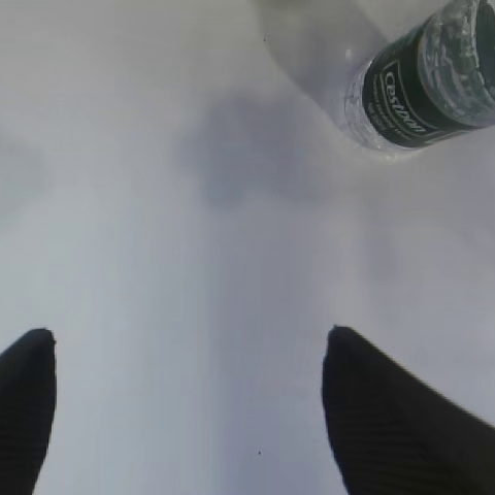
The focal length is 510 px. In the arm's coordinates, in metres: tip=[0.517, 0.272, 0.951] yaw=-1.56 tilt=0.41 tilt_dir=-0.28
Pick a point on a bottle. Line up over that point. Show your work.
Bottle: pixel (435, 87)
Spot straight below the gripper: (149, 294)
Gap right in the picture ≈ 0.116 m
Gap up in the picture ≈ 0.096 m
Picture right, in the arm's axes = (cos(yaw), sin(yaw)) = (cos(-1.56), sin(-1.56)) = (0.011, -1.000)
Picture up, in the arm's axes = (-sin(yaw), cos(yaw)) = (1.000, 0.011)
Move = gap right * picture right + gap up * picture up = 0.116 * (0.011, -1.000) + 0.096 * (1.000, 0.011) = (0.097, -0.115) m
Goal = tip + move = (0.517, 0.272) + (0.097, -0.115) = (0.614, 0.157) m
Distance to move = sqrt(0.097^2 + (-0.115)^2) = 0.150 m
Lined up to begin with (within 0.02 m)? 0.150 >= 0.02, so no
